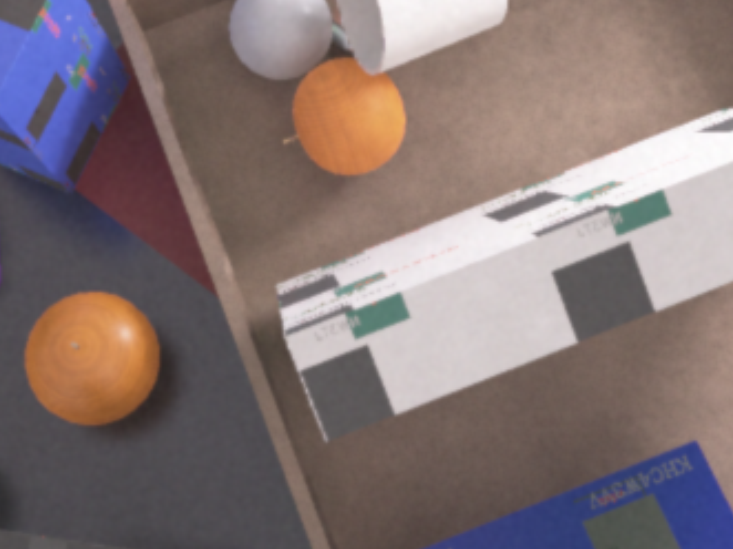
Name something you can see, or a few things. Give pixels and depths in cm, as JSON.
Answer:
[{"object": "box", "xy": [16, 60], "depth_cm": 72.6}, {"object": "ball", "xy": [280, 27], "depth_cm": 82.9}]

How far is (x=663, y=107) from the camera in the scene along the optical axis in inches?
34.34

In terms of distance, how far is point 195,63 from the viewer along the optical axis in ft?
2.938

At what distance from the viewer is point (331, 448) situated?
83.1cm

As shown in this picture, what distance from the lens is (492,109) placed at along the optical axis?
2.879ft

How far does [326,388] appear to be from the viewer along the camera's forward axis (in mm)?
638

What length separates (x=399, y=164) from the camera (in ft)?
2.860

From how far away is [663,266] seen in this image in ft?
2.119

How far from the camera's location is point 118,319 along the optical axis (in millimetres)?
792
